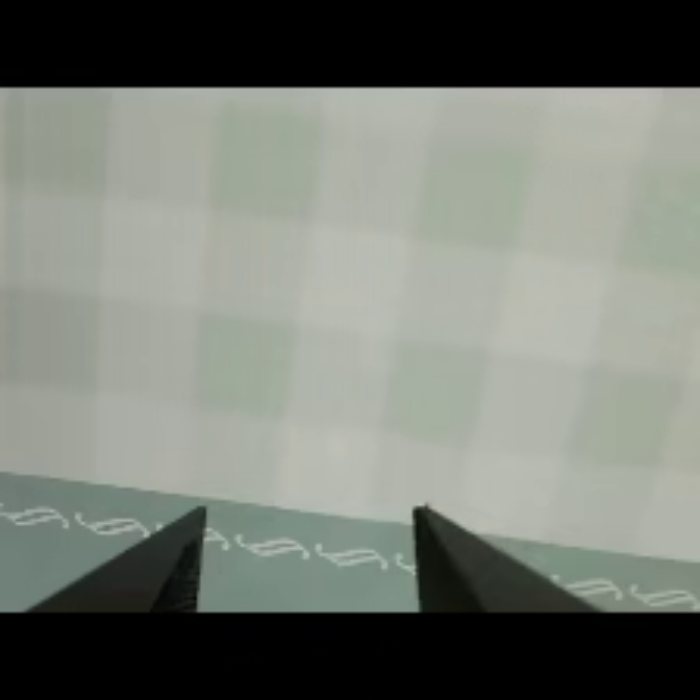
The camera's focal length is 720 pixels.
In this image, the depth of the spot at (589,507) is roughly 324 millimetres.
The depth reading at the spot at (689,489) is 320 millimetres.
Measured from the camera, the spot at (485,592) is 143 millimetres away.
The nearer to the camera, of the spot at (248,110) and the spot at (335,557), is the spot at (248,110).
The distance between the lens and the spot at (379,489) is 322 millimetres.
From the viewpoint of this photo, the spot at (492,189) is 286 millimetres away.
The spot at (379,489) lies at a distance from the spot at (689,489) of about 137 millimetres.
